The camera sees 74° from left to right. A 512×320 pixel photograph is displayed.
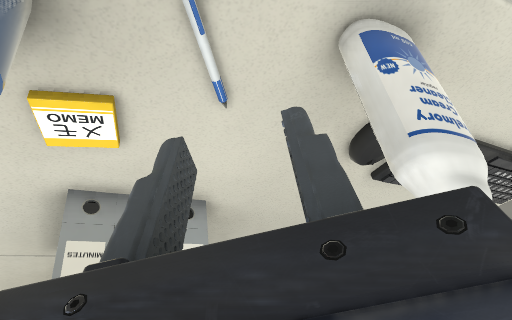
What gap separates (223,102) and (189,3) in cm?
11.6

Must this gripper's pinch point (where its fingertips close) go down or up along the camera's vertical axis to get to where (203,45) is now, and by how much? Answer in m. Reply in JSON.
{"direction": "up", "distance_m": 0.092}

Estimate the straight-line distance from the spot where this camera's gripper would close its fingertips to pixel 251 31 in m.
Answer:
0.181

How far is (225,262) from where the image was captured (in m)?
0.065

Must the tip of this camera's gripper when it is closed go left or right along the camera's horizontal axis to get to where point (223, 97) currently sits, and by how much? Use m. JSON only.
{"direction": "left", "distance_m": 0.025}

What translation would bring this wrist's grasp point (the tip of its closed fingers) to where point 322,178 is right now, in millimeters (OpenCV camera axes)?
(28, 14, -57)

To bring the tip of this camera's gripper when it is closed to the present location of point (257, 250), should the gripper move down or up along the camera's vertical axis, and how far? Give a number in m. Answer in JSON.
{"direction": "down", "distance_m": 0.026}

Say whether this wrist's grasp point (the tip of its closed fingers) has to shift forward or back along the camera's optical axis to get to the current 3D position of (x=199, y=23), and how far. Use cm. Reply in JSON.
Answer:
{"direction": "forward", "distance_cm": 12.1}

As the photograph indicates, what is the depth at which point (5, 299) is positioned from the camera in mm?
72

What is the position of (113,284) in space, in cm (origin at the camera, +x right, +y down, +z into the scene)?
(-2.8, 2.5, 6.8)

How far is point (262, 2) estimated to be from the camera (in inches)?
11.06

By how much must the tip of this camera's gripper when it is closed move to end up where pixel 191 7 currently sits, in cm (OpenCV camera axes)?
(-4.2, -11.1, 10.9)

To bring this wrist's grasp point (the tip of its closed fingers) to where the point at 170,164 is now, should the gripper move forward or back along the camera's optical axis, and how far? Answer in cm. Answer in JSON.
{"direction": "back", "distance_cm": 2.3}

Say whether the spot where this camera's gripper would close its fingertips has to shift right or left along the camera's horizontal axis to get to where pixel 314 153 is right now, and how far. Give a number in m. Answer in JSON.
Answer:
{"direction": "right", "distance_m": 0.028}

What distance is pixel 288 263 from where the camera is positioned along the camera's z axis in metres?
0.061

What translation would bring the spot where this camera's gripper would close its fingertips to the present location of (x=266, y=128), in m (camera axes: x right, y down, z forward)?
(0.022, -0.031, 0.265)

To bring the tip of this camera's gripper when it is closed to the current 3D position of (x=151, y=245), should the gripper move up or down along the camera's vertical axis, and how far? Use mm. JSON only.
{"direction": "down", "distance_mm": 33}

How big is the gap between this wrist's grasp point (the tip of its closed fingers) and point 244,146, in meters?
0.290
